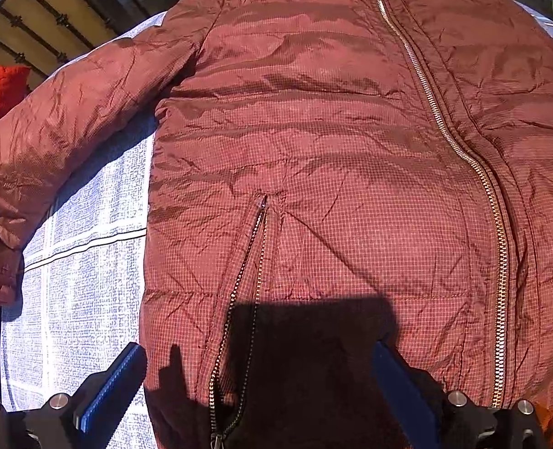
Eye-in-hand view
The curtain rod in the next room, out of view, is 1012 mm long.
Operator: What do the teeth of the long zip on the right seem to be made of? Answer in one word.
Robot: Metal
Operator: Give me the range from the camera to the spot at pixel (219, 58). Answer in centimeters. Leave out the unit.
Robot: 23.1
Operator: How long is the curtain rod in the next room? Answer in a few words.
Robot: 1012 mm
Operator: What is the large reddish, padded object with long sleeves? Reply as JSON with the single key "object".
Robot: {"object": "jacket"}
Operator: please estimate depth for the unzipped pocket at (241, 320)
Answer in centimeters. Leave out the unit.
Robot: 14.6
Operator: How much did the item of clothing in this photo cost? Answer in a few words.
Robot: Can't tell from the photo.
Operator: From the jacket at (350, 160), how far is the spot at pixel (315, 278) (centimeters)? Leave out the unit.
Robot: 7.4
